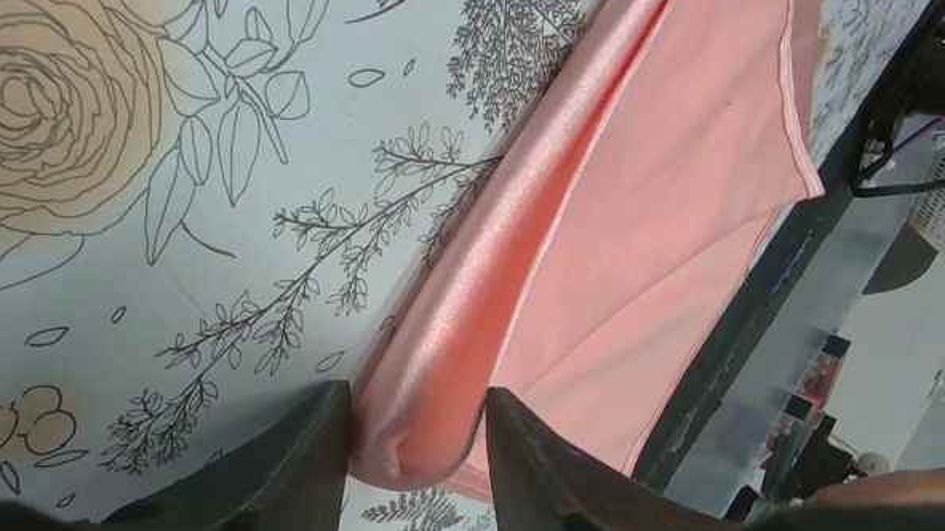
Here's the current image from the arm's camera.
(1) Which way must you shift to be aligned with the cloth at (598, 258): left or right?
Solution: Right.
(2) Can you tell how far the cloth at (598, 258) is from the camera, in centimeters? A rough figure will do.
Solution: 22 cm.
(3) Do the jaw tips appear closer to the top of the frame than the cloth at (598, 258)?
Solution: No.
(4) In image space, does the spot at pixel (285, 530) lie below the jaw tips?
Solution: Yes.
